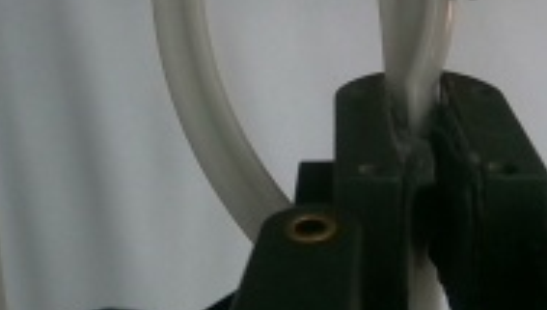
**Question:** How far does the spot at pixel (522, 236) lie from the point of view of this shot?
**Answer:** 74 millimetres

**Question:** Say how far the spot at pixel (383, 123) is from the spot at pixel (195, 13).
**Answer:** 33 millimetres

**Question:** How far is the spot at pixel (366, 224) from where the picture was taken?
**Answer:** 77 millimetres

